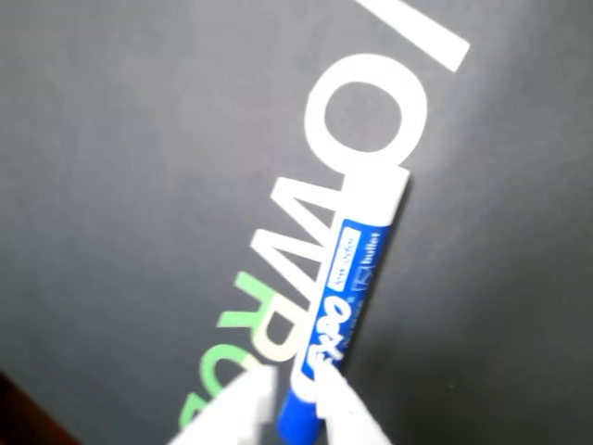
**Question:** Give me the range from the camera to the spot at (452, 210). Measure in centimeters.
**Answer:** 10.6 centimeters

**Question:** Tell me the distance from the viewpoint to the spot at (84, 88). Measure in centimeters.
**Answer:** 14.8 centimeters

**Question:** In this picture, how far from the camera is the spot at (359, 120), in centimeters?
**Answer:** 10.9 centimeters

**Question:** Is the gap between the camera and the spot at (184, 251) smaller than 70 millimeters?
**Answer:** no

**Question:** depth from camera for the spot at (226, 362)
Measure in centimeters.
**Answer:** 16.0 centimeters

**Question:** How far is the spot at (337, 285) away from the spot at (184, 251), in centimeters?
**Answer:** 8.0 centimeters

